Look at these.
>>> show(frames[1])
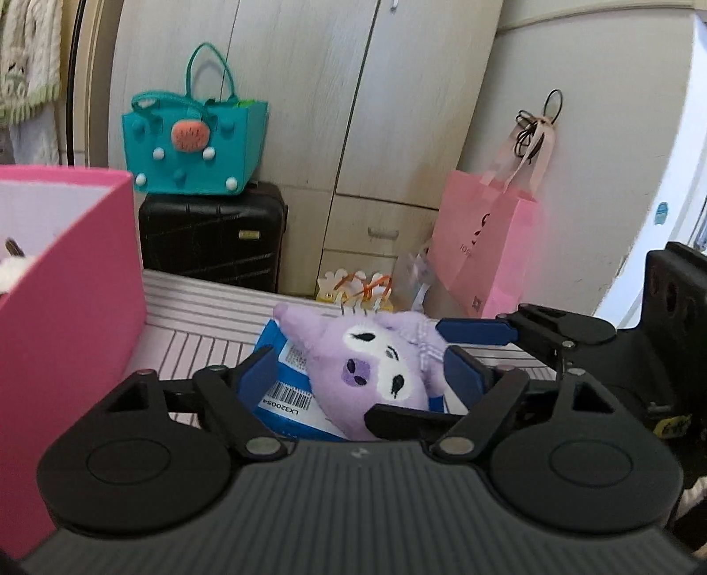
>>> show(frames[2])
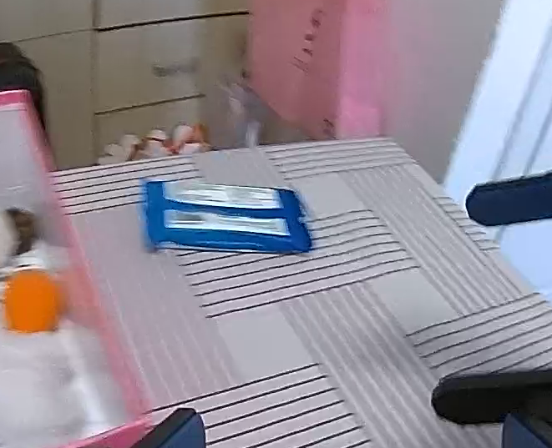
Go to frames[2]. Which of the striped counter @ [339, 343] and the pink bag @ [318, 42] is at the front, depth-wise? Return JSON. {"value": "striped counter"}
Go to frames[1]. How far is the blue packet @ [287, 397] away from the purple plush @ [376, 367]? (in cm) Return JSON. {"value_cm": 5.3}
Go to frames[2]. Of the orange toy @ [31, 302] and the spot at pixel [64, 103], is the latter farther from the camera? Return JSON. {"value": true}
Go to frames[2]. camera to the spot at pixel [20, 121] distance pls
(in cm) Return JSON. {"value_cm": 41.5}
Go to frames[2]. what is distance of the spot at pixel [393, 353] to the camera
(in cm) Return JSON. {"value_cm": 41.7}
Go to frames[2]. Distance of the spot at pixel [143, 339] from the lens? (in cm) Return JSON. {"value_cm": 39.5}
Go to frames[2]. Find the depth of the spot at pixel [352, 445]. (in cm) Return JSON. {"value_cm": 35.4}
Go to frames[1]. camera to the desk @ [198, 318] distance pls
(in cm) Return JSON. {"value_cm": 22.6}
